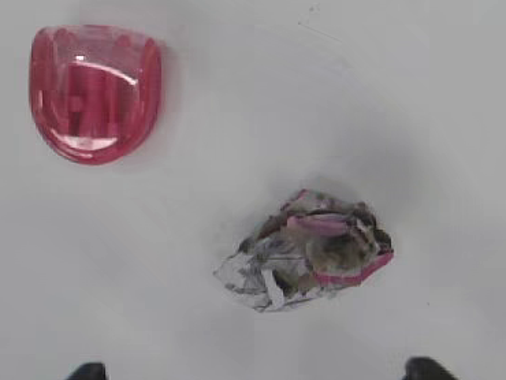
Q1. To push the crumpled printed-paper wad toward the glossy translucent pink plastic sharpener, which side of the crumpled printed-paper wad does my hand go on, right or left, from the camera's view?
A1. Right

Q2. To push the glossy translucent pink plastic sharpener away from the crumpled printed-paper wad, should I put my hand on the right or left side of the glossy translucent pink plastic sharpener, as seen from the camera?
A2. Right

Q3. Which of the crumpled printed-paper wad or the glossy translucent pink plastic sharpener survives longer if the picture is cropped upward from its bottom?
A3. The glossy translucent pink plastic sharpener

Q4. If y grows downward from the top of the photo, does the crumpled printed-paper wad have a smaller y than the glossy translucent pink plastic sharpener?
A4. No

